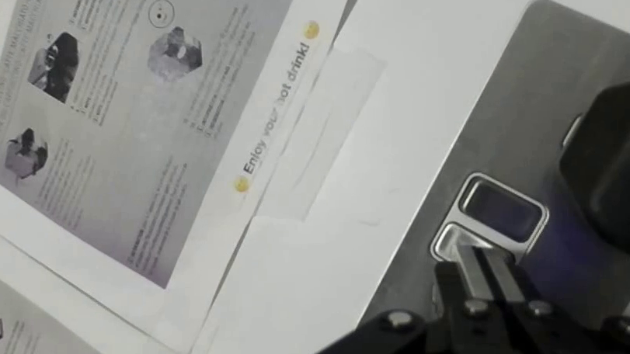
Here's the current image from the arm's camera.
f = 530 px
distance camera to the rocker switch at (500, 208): 17 cm.
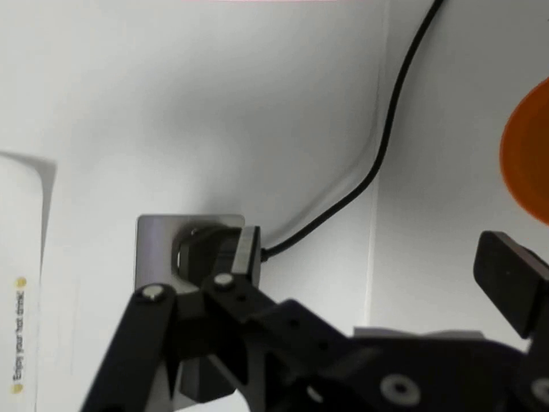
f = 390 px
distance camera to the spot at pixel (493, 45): 35 cm.
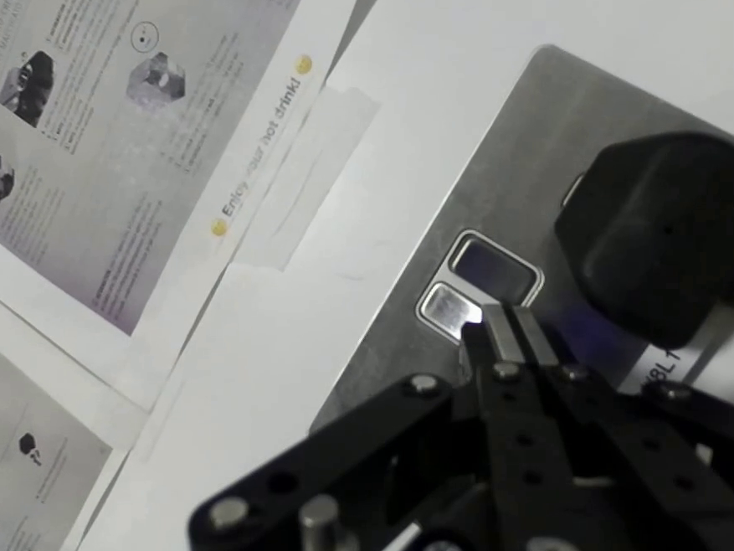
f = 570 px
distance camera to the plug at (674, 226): 13 cm.
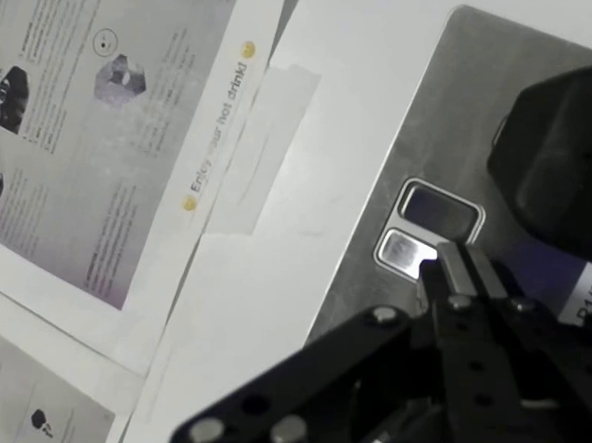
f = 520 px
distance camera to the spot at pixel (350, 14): 18 cm.
